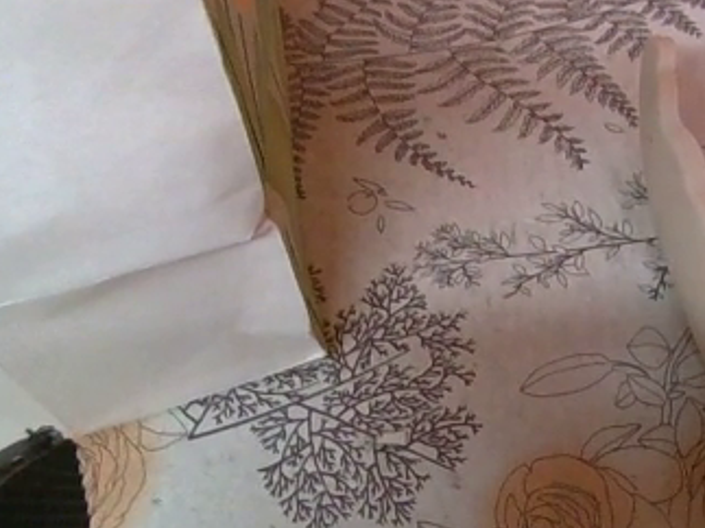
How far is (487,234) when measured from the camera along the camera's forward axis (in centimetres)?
19.9

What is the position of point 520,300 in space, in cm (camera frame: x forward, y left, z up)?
(18.8, -3.8, -0.8)

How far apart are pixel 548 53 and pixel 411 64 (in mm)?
39

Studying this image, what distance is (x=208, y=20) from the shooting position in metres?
0.116

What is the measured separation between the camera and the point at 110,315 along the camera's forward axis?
0.160 meters

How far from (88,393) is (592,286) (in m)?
0.108

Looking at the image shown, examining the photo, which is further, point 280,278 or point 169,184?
point 280,278

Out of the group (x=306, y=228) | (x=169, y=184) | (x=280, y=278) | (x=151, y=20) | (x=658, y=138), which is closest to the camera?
(x=151, y=20)

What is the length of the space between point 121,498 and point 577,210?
11.7cm

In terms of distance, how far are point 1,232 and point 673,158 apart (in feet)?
0.424

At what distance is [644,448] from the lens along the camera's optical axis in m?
0.166

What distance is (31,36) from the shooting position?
11.2 cm

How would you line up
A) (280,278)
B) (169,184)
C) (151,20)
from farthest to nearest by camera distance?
1. (280,278)
2. (169,184)
3. (151,20)

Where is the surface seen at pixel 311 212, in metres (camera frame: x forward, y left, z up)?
(0.213, 0.010, 0.013)

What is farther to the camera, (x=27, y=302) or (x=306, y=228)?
(x=306, y=228)

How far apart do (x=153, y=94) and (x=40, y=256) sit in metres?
0.037

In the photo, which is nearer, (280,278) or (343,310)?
(280,278)

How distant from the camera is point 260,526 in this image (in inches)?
6.82

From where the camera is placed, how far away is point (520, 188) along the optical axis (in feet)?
0.674

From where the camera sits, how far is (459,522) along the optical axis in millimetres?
166

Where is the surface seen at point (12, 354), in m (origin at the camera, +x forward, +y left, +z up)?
(0.165, 0.061, -0.016)

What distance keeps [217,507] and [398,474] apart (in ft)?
0.119

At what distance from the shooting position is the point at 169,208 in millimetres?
140
